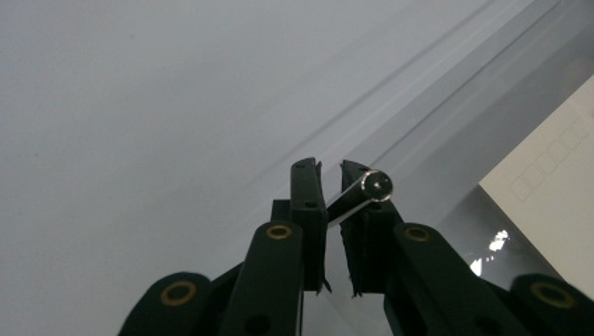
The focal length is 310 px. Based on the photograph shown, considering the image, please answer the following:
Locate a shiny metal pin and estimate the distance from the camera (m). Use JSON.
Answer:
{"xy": [371, 191], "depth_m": 0.080}

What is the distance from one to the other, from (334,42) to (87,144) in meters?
0.161

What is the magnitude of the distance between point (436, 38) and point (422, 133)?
77 millimetres

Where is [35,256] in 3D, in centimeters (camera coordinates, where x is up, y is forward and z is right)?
(-4.3, 14.5, -12.6)

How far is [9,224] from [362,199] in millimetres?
175

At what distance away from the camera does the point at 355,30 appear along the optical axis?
206 millimetres

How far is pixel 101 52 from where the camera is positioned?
191mm

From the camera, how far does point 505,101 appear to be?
0.190m

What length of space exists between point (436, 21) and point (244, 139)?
0.159 meters

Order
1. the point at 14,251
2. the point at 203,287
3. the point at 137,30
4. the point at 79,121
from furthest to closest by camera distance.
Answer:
1. the point at 137,30
2. the point at 79,121
3. the point at 14,251
4. the point at 203,287

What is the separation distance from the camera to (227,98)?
0.597 feet

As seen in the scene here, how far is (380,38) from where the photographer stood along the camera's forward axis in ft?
0.671

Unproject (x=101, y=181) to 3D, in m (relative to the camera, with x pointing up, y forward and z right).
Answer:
(-0.007, 0.160, -0.104)

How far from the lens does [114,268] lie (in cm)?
14.4

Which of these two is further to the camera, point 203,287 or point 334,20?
point 334,20

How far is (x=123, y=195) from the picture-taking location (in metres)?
0.158

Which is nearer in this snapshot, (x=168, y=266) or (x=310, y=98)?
(x=168, y=266)

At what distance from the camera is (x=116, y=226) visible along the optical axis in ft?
0.498
